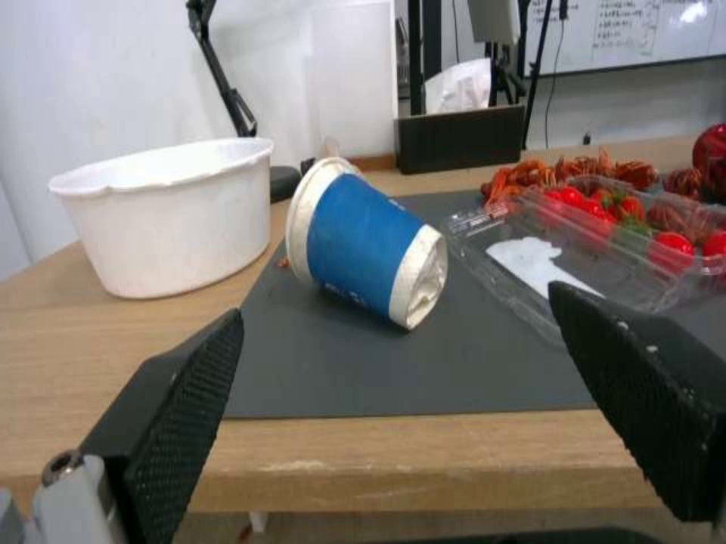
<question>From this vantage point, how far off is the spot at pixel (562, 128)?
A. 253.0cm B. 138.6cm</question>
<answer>A.</answer>
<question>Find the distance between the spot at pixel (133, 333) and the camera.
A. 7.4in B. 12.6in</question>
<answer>B.</answer>
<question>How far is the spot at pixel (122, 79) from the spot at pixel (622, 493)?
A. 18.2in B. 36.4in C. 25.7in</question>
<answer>B.</answer>
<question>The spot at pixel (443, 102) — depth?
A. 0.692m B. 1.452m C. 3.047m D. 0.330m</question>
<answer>A.</answer>
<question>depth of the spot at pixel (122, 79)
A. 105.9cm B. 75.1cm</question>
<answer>B.</answer>
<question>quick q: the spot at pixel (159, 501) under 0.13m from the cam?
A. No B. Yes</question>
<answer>B.</answer>
